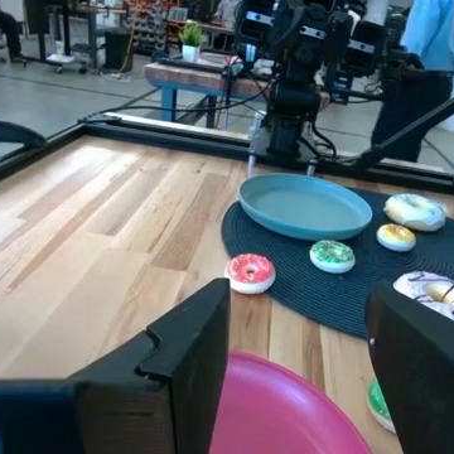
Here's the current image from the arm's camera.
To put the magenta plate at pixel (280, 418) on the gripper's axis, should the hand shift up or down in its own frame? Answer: It's down.
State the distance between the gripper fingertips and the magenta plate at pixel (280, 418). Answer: 18.9 centimetres, roughly.
